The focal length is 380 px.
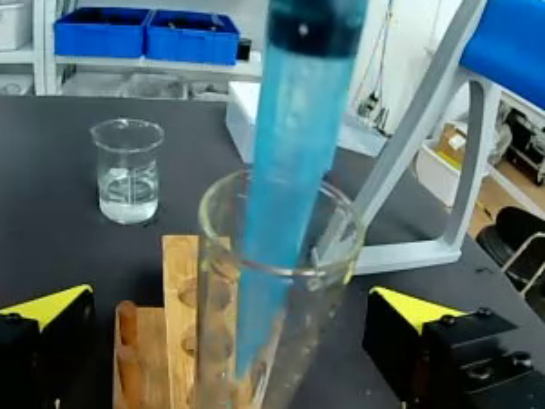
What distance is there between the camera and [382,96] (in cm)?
264.3

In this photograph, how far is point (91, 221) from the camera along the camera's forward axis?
13.14 inches

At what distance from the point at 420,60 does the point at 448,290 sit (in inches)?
104.23

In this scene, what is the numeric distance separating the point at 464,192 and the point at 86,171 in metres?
0.403

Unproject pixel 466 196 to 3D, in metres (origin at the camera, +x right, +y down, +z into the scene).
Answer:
(0.187, -0.003, 0.336)

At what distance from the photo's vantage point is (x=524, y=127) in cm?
259.3

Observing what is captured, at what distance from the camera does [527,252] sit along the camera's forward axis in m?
0.927

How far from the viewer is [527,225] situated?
89.9 cm

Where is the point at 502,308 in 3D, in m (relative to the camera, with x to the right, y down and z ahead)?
(0.237, 0.113, 0.332)

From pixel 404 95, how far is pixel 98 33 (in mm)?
2179

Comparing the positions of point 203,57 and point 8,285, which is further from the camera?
point 203,57

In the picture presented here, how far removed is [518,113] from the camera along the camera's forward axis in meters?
2.690

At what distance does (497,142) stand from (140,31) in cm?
250.1

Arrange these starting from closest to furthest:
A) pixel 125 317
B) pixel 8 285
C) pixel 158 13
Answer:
pixel 125 317 < pixel 8 285 < pixel 158 13

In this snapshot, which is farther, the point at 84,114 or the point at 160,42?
the point at 160,42

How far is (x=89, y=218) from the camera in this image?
1.104ft

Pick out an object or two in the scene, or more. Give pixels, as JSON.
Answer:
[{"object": "test tube", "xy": [254, 353]}]

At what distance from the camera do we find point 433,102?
25.6cm
